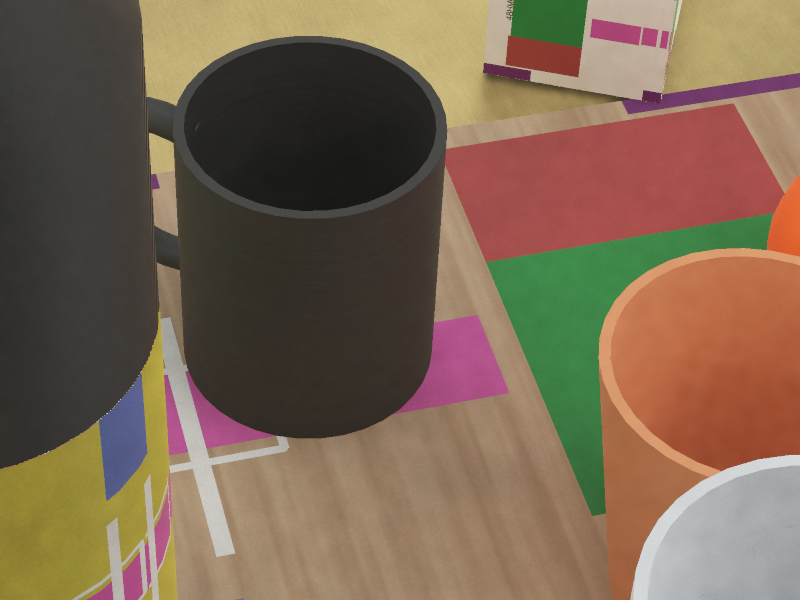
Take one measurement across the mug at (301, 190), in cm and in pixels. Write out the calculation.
Physical size ≈ 11.6 cm
Edge pixels: (292, 36), (316, 437)
Size in pixels = sqrt((316 - 292)^2 + (437 - 36)^2) = 402 px
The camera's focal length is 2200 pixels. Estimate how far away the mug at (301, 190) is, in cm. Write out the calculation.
Distance = focal length * physical size / size in pixels = 2200 * 11.6 / 402 = 63.5 cm
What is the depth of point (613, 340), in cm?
55.4
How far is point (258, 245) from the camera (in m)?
0.589
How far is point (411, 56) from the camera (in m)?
0.765
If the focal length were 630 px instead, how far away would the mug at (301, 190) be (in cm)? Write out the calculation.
Distance = focal length * physical size / size in pixels = 630 * 11.6 / 402 = 18.2 cm
